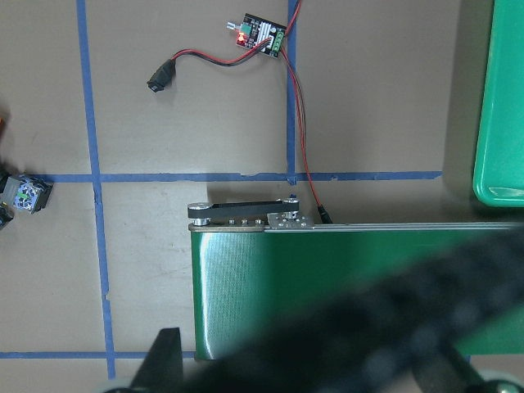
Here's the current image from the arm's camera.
Query: How far ahead of the fingertips, in the direction they point, is the green tray @ (499, 164)?
Result: Roughly 0.312 metres.
Query: How far ahead along the tool axis is the small circuit board @ (257, 29) from the TCP?
Result: Roughly 0.292 metres.
Query: The green tray @ (499, 164), relative to the gripper: left side or right side?
Result: Confirmed: right.
